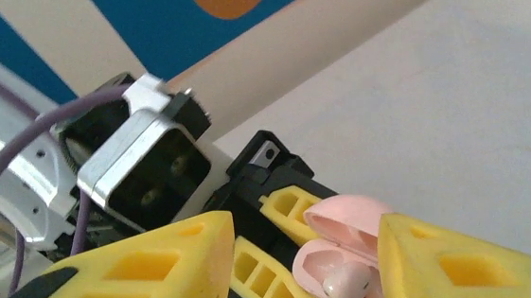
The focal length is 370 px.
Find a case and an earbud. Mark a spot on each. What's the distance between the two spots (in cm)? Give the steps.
Case: pixel (345, 219), depth ~ 13.9 cm
Earbud: pixel (345, 285), depth ~ 12.8 cm
Offset in the image plane ~ 1.9 cm
Depth offset = 13.9 - 12.8 = 1.1 cm
Total distance = sqrt(offset in the image plane**2 + depth offset**2) = sqrt(1.9**2 + 1.1**2) = 2.2 cm
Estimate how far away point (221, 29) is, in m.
0.71
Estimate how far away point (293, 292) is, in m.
0.15
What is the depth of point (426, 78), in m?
0.56
